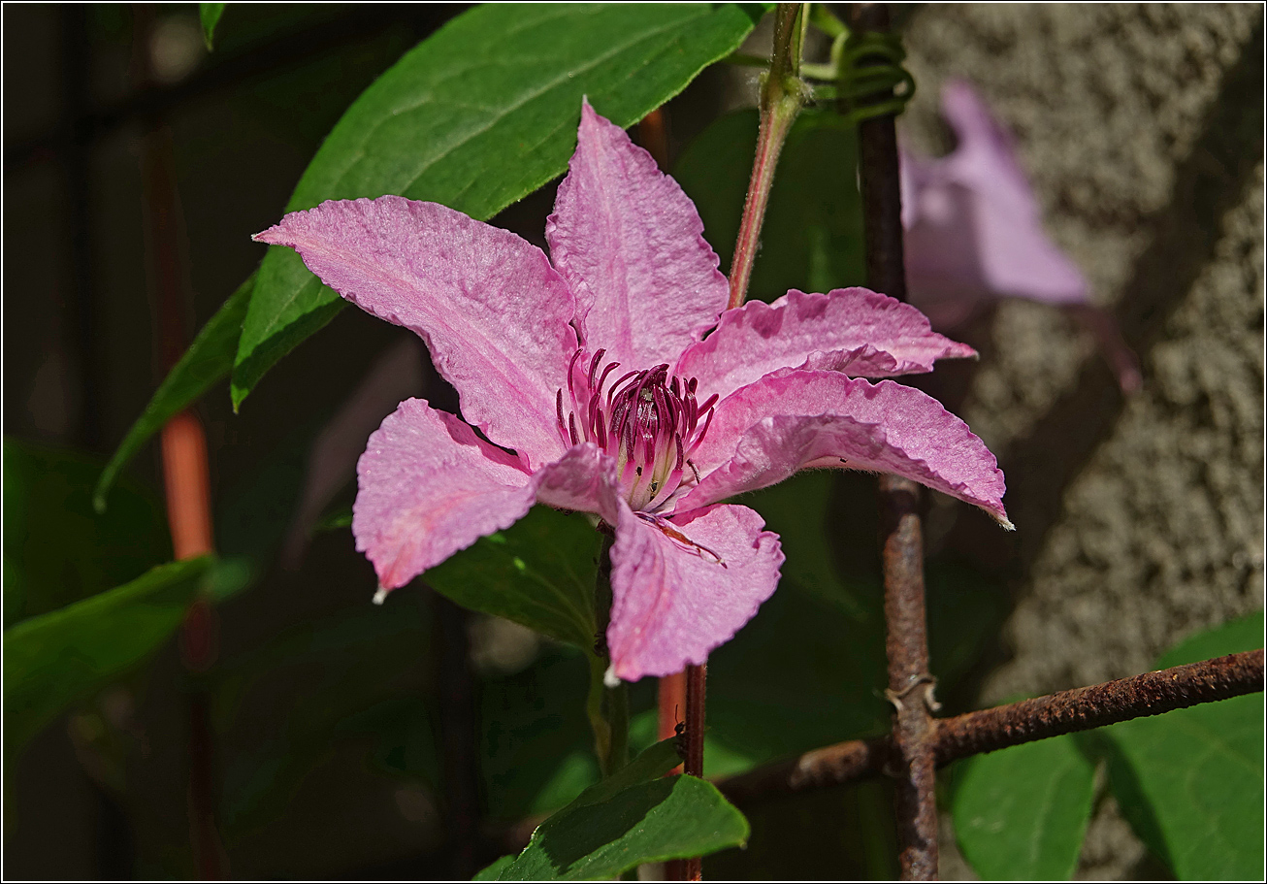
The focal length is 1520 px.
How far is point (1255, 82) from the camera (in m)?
0.31
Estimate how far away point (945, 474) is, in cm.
21.6
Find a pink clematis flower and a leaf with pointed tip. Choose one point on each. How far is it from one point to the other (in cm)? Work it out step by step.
Pink clematis flower: at (626, 391), depth ≈ 23.5 cm
Leaf with pointed tip: at (628, 826), depth ≈ 21.6 cm
Gap in the image plane ≈ 6.2 cm
Depth gap = 23.5 - 21.6 = 1.9 cm
Distance = sqrt(gap in the image plane^2 + depth gap^2) = sqrt(6.2^2 + 1.9^2) = 6.5 cm
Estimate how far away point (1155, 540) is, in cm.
33.9
